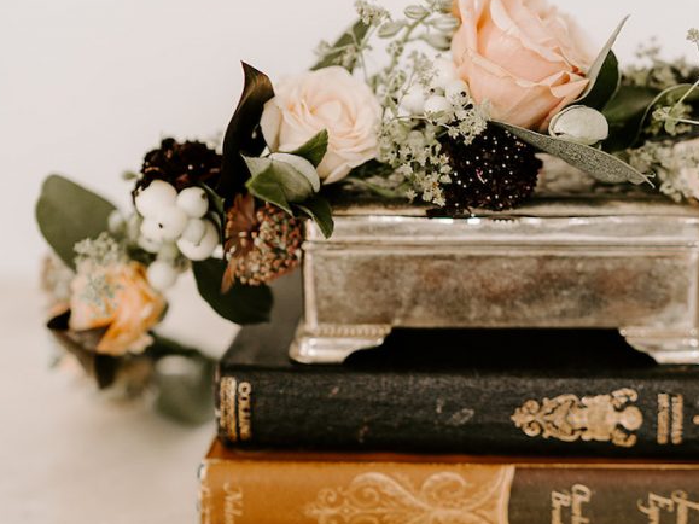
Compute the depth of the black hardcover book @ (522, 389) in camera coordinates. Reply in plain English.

The depth is 499 millimetres.

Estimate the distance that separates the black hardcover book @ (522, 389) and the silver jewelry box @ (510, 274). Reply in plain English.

That's roughly 37 millimetres.

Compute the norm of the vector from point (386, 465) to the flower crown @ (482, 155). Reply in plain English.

About 106 millimetres.

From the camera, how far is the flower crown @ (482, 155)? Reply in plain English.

Its depth is about 479 millimetres.

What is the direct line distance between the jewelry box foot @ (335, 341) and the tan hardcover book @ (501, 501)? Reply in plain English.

About 75 millimetres apart.

